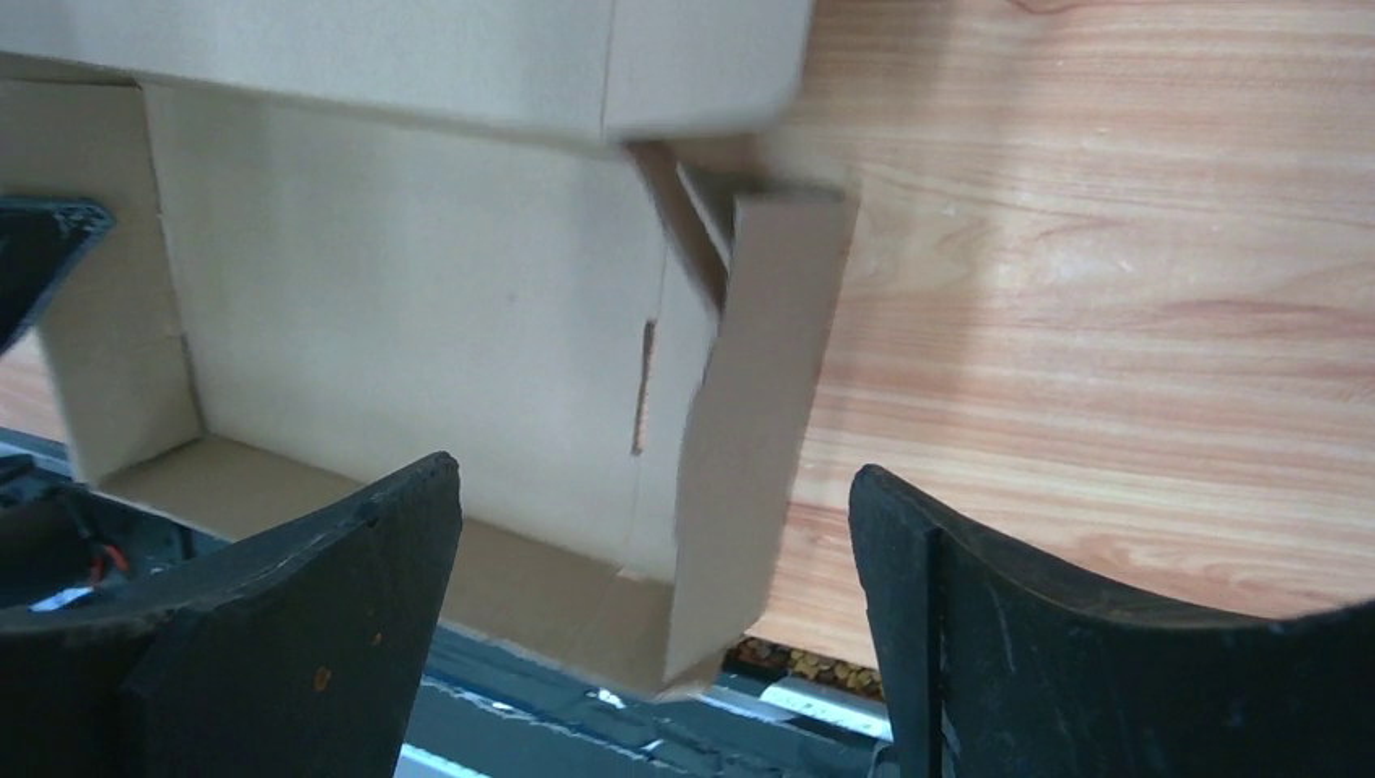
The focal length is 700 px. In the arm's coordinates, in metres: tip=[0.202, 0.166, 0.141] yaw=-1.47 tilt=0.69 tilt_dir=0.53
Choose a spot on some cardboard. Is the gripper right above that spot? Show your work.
Cardboard: pixel (407, 290)
Where the gripper would land: (738, 386)
Offset right in the picture ~ -0.170 m
Offset up in the picture ~ 0.017 m
Picture right, in the arm's axes = (cos(yaw), sin(yaw)) = (cos(-1.47), sin(-1.47)) = (0.101, -0.995)
Picture up, in the arm's axes = (-sin(yaw), cos(yaw)) = (0.995, 0.101)
Move = offset right * picture right + offset up * picture up = -0.170 * (0.101, -0.995) + 0.017 * (0.995, 0.101) = (0.000, 0.171) m
Goal = tip + move = (0.202, 0.166) + (0.000, 0.171) = (0.202, 0.337) m
Length of the move = sqrt(0.000**2 + 0.171**2) = 0.171 m
Lined up (within 0.02 m)? 0.171 >= 0.02, so no
